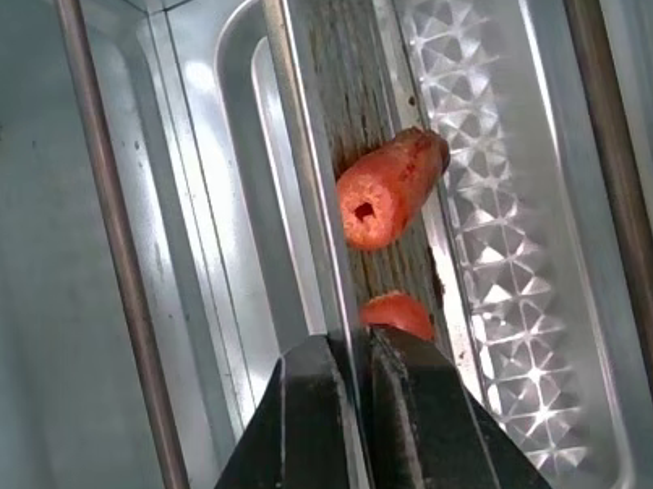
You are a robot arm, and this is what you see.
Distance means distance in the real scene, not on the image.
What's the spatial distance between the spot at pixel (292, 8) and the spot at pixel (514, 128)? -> 22.8 centimetres
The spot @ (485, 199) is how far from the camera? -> 30.0 centimetres
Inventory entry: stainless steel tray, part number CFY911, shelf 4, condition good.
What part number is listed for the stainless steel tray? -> CFY911
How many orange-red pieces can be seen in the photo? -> Two orange-red pieces can be seen.
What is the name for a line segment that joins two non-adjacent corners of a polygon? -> It is called a diagonal.
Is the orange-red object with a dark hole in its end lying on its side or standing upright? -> It is lying on its side.
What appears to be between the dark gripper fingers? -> A long, thin, shiny metal strip appears to be between them.
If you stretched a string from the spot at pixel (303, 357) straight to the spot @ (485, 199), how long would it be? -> 23.3 centimetres
